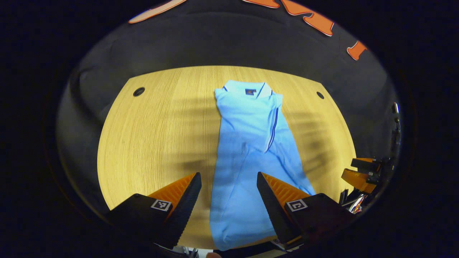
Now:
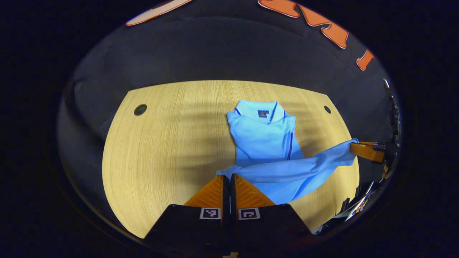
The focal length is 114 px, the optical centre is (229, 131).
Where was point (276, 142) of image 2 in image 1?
[262, 116]
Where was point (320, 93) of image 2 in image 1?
[313, 81]
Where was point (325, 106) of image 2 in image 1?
[317, 92]
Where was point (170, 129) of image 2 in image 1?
[163, 105]
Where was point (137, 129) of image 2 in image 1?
[134, 107]
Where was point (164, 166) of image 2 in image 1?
[154, 136]
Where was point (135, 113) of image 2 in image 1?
[134, 94]
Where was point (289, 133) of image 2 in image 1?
[275, 109]
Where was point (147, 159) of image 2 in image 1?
[140, 131]
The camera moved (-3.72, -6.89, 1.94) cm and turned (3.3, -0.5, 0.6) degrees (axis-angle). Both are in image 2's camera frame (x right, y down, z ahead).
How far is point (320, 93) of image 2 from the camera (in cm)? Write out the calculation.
In image 1: (313, 81)
Lens distortion: too large to triangulate
Depth ≈ 50.3 cm
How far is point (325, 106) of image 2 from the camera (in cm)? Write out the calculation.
In image 1: (317, 92)
Lens distortion: too large to triangulate
Depth ≈ 44.2 cm
